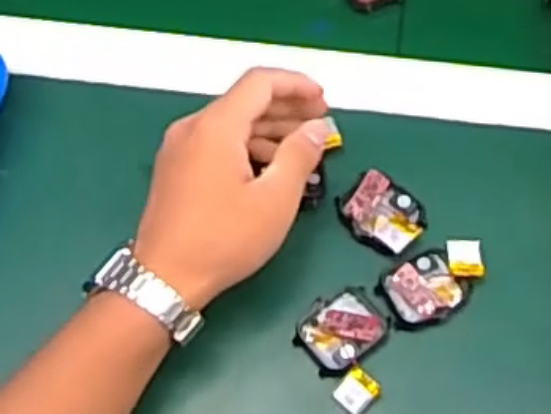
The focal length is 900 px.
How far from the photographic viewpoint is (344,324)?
47.8cm

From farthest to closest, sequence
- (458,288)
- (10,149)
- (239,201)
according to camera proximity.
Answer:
(10,149) > (458,288) > (239,201)

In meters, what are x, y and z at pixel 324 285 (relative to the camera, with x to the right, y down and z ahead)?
(0.027, 0.043, 0.491)

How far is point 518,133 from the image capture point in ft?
1.704

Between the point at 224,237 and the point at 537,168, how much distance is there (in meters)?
0.190

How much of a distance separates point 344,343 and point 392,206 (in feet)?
0.281

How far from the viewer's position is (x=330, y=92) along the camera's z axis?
0.546 meters

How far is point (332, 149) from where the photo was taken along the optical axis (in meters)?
0.522

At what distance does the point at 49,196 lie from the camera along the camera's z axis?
0.561m

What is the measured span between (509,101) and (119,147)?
0.807ft

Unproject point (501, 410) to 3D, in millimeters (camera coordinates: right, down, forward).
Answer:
(117, 106, 459)

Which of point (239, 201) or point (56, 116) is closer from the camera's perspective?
point (239, 201)

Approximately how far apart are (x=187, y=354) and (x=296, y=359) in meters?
0.058

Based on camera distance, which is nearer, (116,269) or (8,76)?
(116,269)

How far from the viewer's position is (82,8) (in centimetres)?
59.5

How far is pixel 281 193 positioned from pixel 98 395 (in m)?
0.129

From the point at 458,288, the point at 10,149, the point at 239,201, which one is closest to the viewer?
the point at 239,201

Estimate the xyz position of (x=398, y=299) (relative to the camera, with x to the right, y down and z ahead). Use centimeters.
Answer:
(6.7, 5.0, 48.3)

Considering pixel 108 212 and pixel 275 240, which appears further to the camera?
pixel 108 212

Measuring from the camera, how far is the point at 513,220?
1.621 ft

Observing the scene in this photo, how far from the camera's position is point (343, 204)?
0.509 metres

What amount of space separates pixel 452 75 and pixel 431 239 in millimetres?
114

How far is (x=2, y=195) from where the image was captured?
538 millimetres
